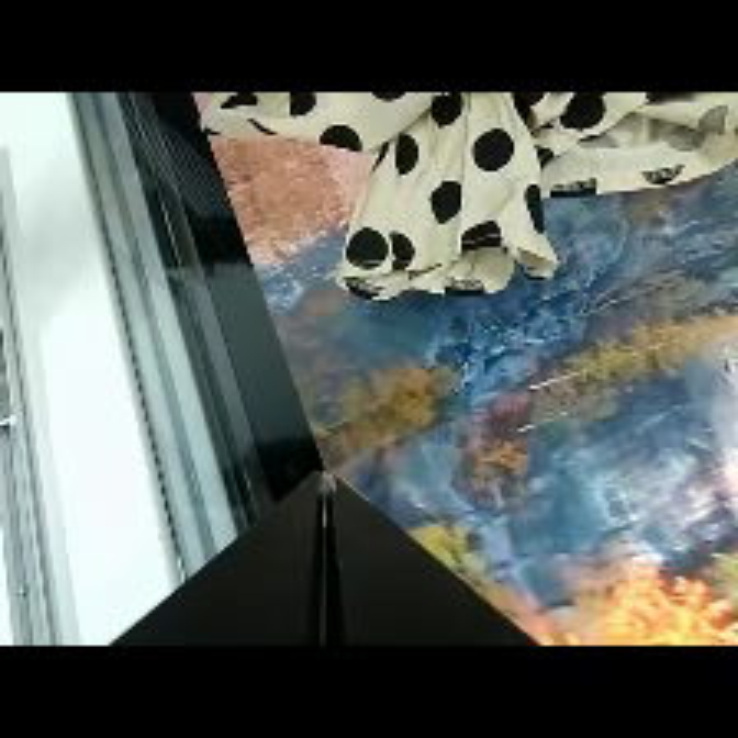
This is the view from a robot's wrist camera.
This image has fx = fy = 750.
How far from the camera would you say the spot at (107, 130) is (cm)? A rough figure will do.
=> approximately 68 cm
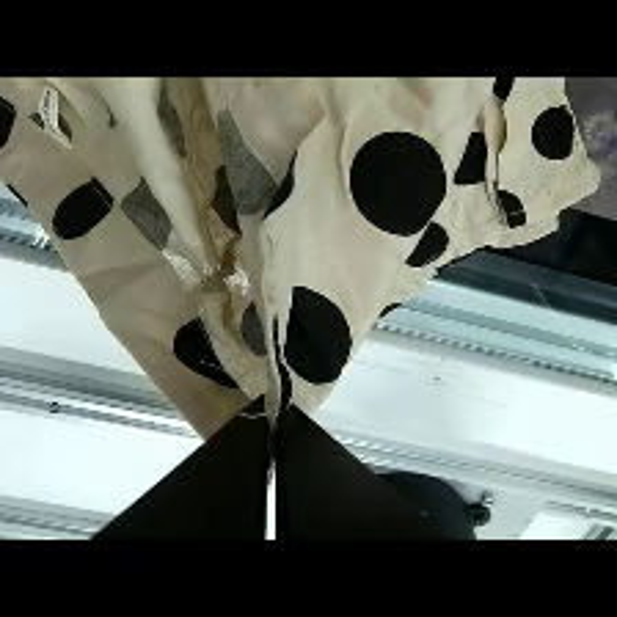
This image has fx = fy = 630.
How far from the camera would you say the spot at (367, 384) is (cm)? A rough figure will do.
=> approximately 39 cm
